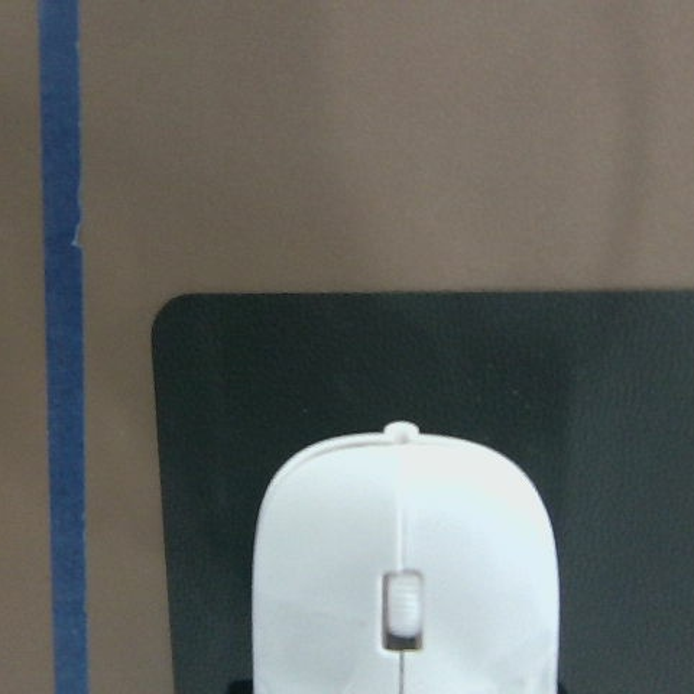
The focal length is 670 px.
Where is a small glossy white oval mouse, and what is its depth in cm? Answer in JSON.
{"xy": [405, 567], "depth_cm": 12.2}
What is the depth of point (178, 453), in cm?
17.3
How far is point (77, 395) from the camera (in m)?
0.17
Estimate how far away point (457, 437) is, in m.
0.17
